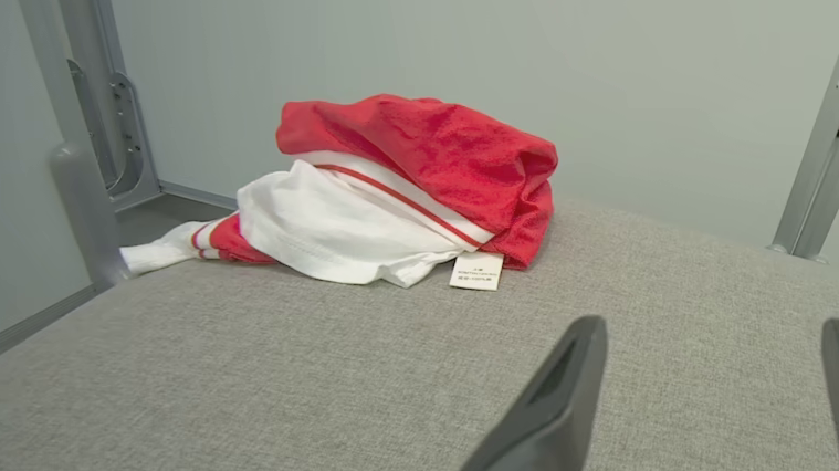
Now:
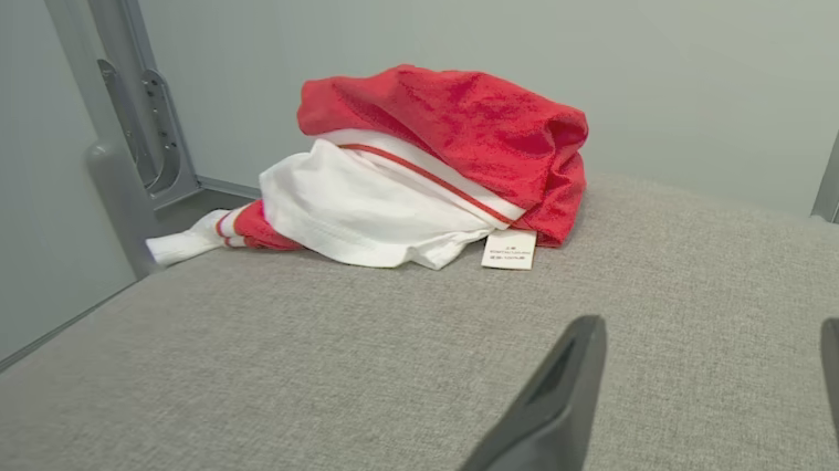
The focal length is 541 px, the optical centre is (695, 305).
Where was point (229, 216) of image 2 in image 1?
[205, 229]
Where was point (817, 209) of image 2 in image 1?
[778, 239]
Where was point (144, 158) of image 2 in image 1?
[106, 160]
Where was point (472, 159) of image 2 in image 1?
[445, 185]
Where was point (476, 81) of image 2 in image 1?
[453, 112]
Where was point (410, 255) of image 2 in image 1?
[381, 273]
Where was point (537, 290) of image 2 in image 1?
[502, 310]
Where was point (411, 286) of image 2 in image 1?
[381, 303]
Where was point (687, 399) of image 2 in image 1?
[637, 415]
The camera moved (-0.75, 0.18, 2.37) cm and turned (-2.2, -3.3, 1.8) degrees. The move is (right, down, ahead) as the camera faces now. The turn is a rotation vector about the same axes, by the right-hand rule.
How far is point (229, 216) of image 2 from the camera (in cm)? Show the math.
Match in image 1: (205, 229)
Lens distortion: too large to triangulate
Estimated depth ≈ 28.4 cm
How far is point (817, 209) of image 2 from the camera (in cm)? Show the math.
Match in image 1: (778, 239)
Lens distortion: small
Corrected for the turn = (778, 239) rotated by (2.2, 3.3, -1.8) degrees = (808, 214)
Disparity in x = 808 − 817 = -9 px, too small to triangulate
Estimated depth ≈ 75.6 cm
